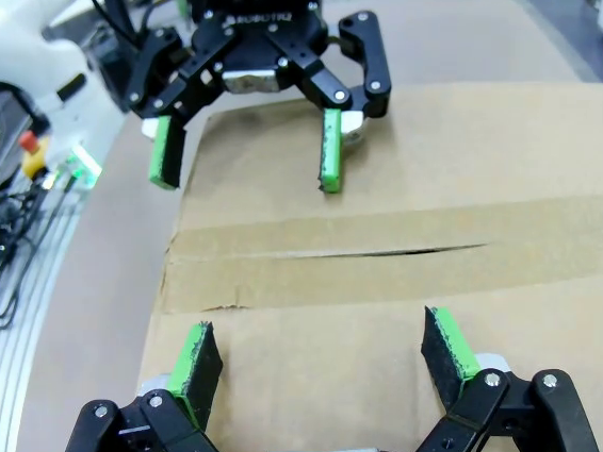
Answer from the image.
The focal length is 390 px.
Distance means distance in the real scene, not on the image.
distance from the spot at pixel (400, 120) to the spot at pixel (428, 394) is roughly 14 centimeters
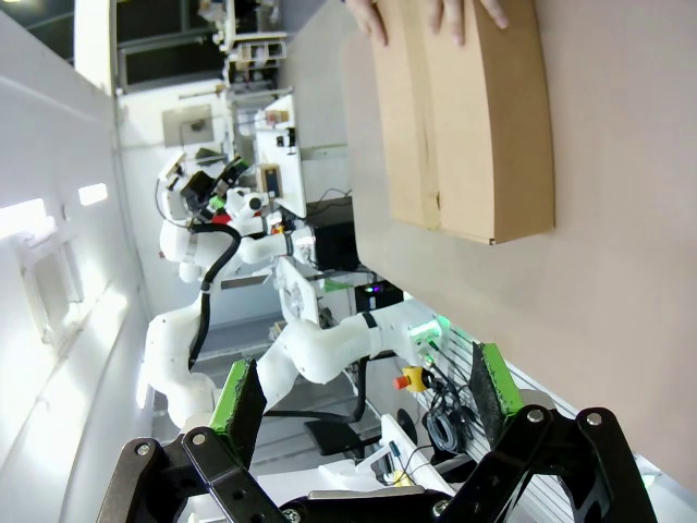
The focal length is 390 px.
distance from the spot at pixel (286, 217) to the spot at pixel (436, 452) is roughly 161 centimeters
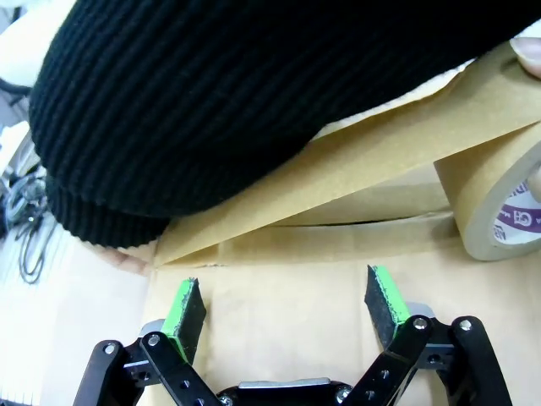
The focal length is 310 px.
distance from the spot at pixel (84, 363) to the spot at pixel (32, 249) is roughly 47 centimeters
